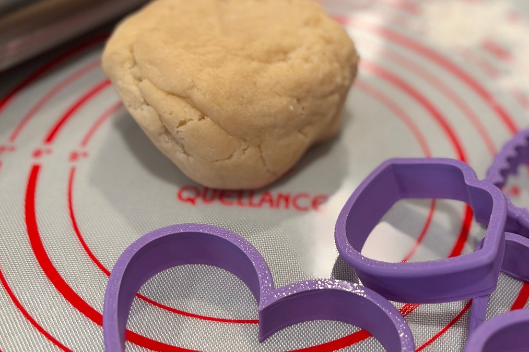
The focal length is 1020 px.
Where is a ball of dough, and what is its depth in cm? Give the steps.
Position in the image: (233, 78)
Edges: (102, 62), (345, 92)
Size in pixels = sqrt((345 - 102)^2 + (92 - 62)^2) = 245 px
True size: about 7.7 cm
Depth = focal length * true size / size in pixels = 1020 * 7.7 / 245 = 32.1 cm
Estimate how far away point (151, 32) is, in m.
0.325
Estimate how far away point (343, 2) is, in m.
0.418
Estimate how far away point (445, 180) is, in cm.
31.8
